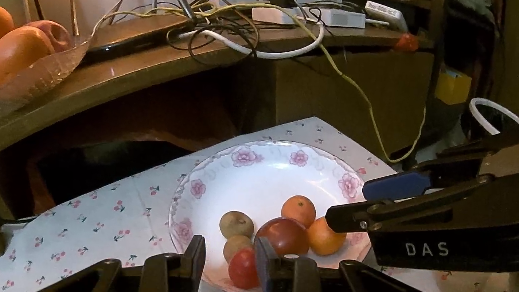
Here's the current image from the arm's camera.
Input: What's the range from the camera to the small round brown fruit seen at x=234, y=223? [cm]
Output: 22.4 centimetres.
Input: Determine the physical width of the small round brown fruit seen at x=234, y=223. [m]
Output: 0.028 metres.
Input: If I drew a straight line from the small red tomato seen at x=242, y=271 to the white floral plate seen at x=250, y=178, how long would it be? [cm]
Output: 12.9 centimetres.
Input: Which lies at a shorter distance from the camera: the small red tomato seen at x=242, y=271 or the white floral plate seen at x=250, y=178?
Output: The small red tomato.
